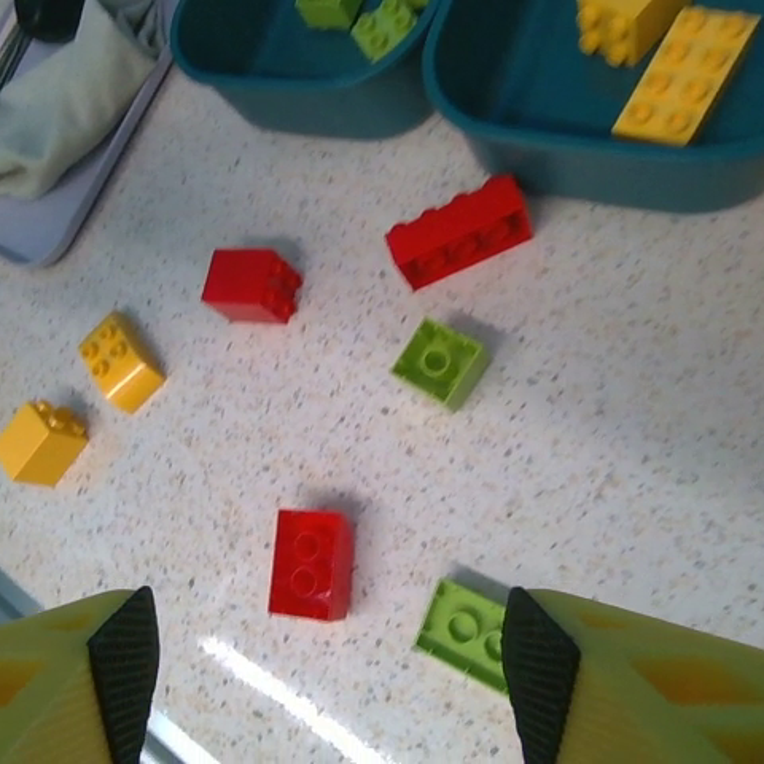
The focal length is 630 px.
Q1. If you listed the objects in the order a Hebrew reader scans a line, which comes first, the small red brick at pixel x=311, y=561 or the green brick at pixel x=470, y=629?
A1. the green brick

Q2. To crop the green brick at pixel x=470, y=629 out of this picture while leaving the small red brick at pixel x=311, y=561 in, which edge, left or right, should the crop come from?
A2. right

